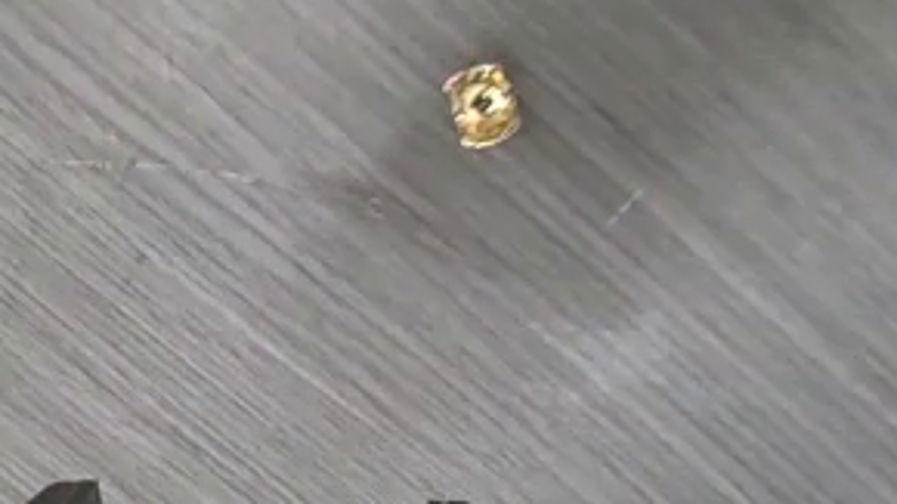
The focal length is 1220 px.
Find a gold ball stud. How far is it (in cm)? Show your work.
Position in the image: (480, 88)
Edges: (470, 66), (496, 143)
Apparent span = sqrt((496 - 470)^2 + (143 - 66)^2) = 81 px
True span ≈ 1.3 cm
Depth = focal length * true span / apparent span = 1220 * 1.3 / 81 = 19.6 cm
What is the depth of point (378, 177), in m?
0.20
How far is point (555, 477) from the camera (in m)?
0.22
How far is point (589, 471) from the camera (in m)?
0.22
